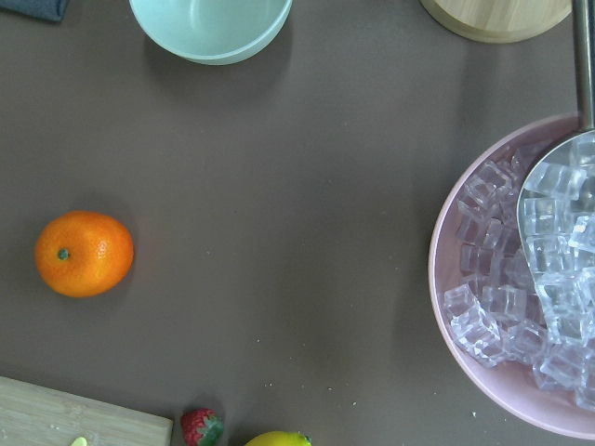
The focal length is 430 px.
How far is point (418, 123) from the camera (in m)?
0.365
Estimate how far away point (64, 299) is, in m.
0.394
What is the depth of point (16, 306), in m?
0.399
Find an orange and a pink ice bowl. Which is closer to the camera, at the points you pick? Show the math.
Orange: at (83, 255), depth ~ 33.9 cm
Pink ice bowl: at (520, 278), depth ~ 29.8 cm
Comparison: 29.8 < 33.9
Answer: pink ice bowl
